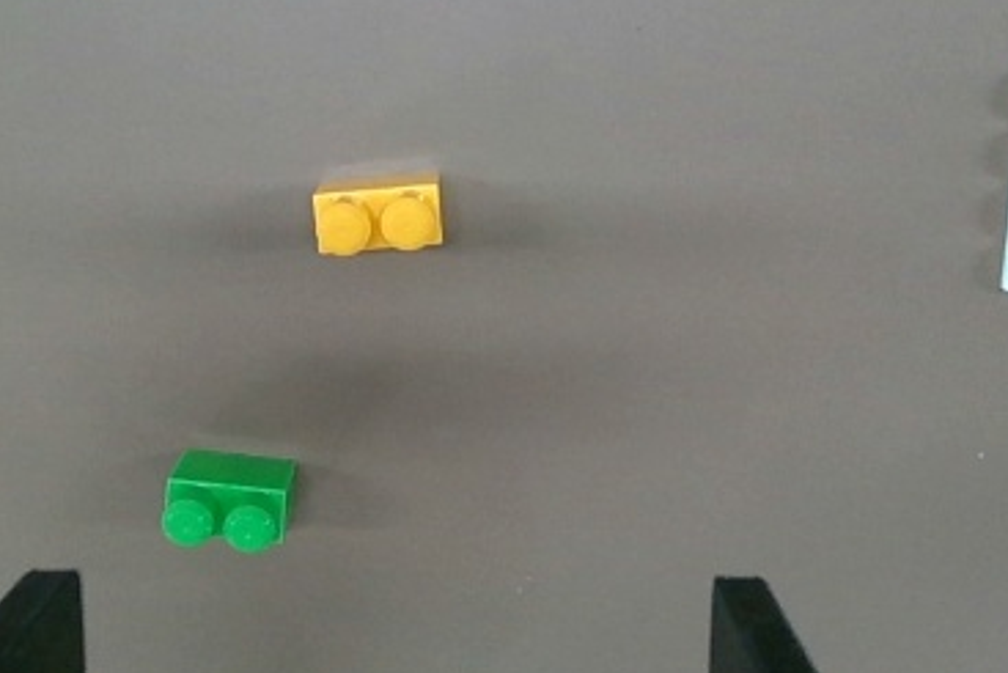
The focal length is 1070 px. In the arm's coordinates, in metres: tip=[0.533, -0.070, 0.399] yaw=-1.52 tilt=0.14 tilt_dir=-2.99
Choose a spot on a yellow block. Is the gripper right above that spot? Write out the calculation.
Yellow block: pixel (361, 212)
Spot straight below the gripper: (439, 143)
Error right in the picture ≈ -0.037 m
Error up in the picture ≈ -0.026 m
Picture right, in the arm's axes = (cos(yaw), sin(yaw)) = (cos(-1.52), sin(-1.52)) = (0.051, -0.999)
Picture up, in the arm's axes = (-sin(yaw), cos(yaw)) = (0.999, 0.051)
Move = error right × picture right + error up × picture up = -0.037 × (0.051, -0.999) + (-0.026) × (0.999, 0.051) = (-0.028, 0.036) m
Target = tip + move = (0.533, -0.070) + (-0.028, 0.036) = (0.505, -0.034) m
Distance to move = √((-0.028)² + 0.036²) = 0.046 m
Lined up (within 0.02 m)? 0.046 ≥ 0.02, so no
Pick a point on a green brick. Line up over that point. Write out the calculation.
Green brick: pixel (221, 493)
Spot straight below the gripper: (439, 143)
Error right in the picture ≈ -0.117 m
Error up in the picture ≈ -0.174 m
Picture right, in the arm's axes = (cos(yaw), sin(yaw)) = (cos(-1.52), sin(-1.52)) = (0.051, -0.999)
Picture up, in the arm's axes = (-sin(yaw), cos(yaw)) = (0.999, 0.051)
Move = error right × picture right + error up × picture up = -0.117 × (0.051, -0.999) + (-0.174) × (0.999, 0.051) = (-0.180, 0.108) m
Target = tip + move = (0.533, -0.070) + (-0.180, 0.108) = (0.353, 0.038) m
Distance to move = √((-0.180)² + 0.108²) = 0.210 m
Lined up to begin with (within 0.02 m)? 0.210 ≥ 0.02, so no
